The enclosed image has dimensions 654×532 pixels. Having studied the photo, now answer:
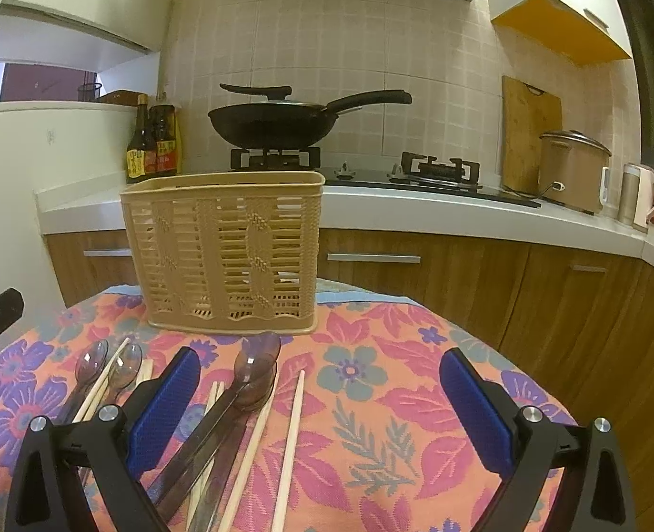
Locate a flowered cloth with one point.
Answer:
(395, 420)

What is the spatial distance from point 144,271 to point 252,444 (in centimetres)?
19.1

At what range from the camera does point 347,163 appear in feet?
3.098

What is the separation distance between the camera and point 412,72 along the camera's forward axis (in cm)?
81.5

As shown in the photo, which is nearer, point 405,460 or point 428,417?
point 405,460

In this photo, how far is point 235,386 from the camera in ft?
0.633

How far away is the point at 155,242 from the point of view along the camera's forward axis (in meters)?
0.231

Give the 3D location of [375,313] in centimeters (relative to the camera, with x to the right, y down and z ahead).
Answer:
(5.3, 5.2, 31.8)

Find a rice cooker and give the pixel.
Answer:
(573, 169)

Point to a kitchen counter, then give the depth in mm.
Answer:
(418, 205), 399 mm

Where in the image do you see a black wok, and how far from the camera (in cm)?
(276,122), 54.5 cm

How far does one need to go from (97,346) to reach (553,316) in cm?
78.3

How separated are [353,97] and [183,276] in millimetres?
452

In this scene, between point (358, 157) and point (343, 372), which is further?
point (358, 157)

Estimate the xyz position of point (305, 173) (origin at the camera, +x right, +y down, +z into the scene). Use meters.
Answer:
(-0.022, -0.092, 0.281)

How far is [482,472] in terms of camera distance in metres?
0.139

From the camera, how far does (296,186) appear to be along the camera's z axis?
0.220 meters

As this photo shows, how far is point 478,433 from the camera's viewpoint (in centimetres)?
7.1

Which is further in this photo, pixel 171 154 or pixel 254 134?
pixel 171 154

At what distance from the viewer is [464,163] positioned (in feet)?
2.221

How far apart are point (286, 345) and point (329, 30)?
100.7 cm
